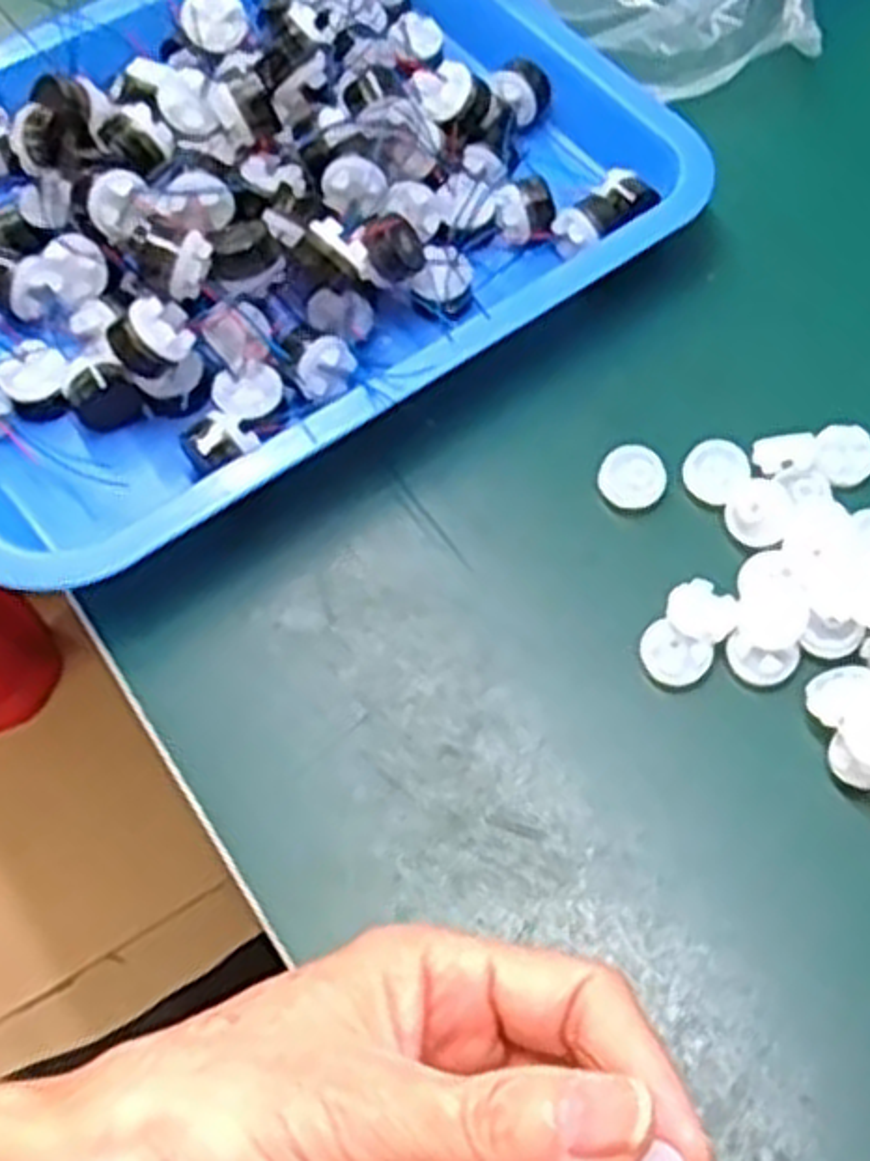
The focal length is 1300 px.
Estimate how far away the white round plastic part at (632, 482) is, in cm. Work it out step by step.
Edge pixels: (596, 478), (668, 478)
True size ≈ 2.3 cm
Size in the image = 668 - 596 = 72 px
Depth = focal length * true size / size in the image = 1300 * 2.3 / 72 = 41.5 cm
